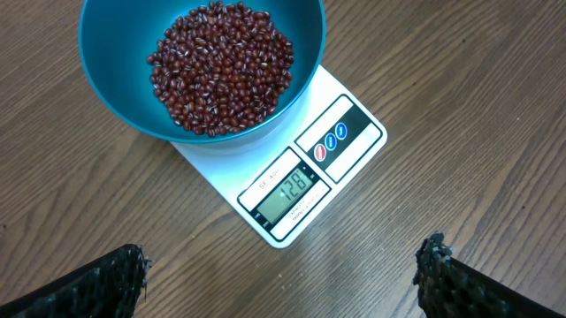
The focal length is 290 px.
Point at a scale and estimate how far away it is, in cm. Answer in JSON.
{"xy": [281, 169], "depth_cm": 25.9}
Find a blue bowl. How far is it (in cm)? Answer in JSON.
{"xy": [122, 25], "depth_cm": 22.5}
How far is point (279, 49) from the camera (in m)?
0.251
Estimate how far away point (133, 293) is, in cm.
9.0
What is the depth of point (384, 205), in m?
0.276
